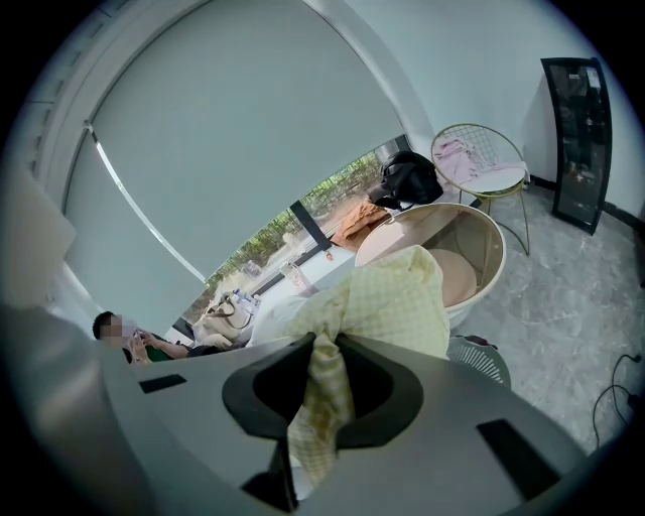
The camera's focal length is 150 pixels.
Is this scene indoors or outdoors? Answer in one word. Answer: Indoors
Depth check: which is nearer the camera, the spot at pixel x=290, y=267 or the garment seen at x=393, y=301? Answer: the garment seen at x=393, y=301
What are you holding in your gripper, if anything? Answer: I'm holding a yellow and white checked cloth.
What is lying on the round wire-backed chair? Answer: A pink cloth
